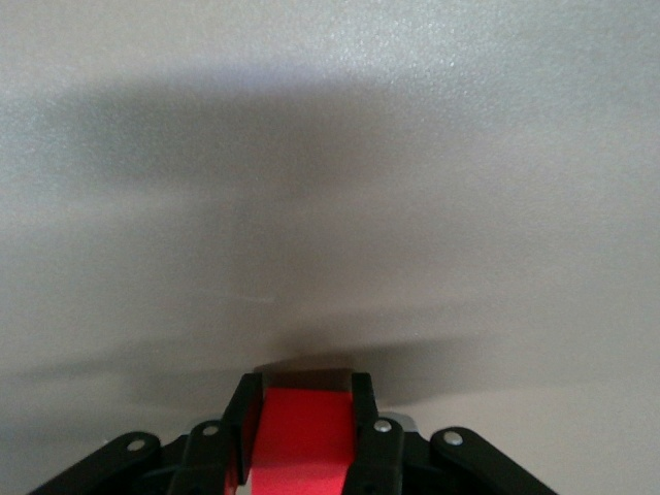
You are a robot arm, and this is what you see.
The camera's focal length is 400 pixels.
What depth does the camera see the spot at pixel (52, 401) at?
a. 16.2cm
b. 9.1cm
a.
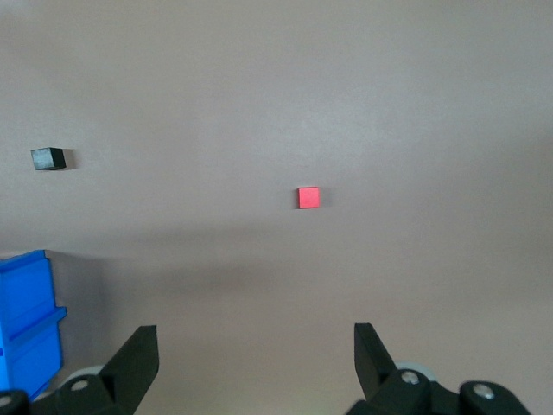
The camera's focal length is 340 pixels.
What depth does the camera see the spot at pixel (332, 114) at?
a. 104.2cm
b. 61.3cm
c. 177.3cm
b.
